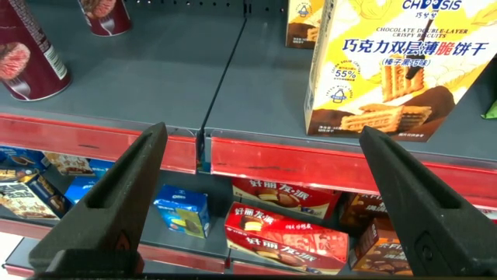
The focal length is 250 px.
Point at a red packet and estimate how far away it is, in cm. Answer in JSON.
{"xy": [288, 232], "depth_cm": 50.6}
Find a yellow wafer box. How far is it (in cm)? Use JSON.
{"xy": [389, 66], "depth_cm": 19.4}
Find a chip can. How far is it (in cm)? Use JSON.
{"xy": [27, 54], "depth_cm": 26.8}
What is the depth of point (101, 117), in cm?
28.0
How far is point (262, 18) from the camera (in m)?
0.44
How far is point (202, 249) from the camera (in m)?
0.60
